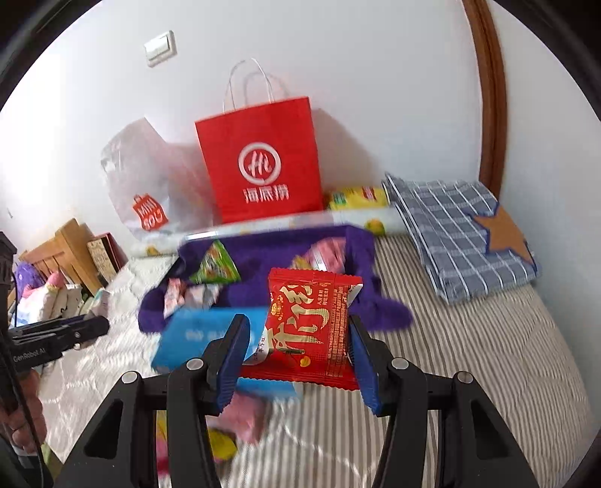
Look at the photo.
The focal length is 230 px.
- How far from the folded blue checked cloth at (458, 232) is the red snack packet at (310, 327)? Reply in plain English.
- The straight-line distance between the red snack packet at (310, 327) and the folded blue checked cloth at (458, 232) is 38.0 cm.
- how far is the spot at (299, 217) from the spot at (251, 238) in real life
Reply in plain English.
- The vector from the spot at (251, 238) to the spot at (299, 217) has a length of 10.2 cm.
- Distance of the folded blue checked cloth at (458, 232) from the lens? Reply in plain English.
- In this image, the depth of the folded blue checked cloth at (458, 232) is roughly 34.1 cm.
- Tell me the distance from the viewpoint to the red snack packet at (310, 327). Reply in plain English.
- In this image, the depth of the red snack packet at (310, 327) is roughly 10.3 cm.
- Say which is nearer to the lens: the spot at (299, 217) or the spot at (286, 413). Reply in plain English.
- Checking the spot at (299, 217) against the spot at (286, 413), the one with less depth is the spot at (286, 413).
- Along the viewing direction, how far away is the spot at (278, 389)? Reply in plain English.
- The z-distance from the camera to the spot at (278, 389) is 18.6 cm.
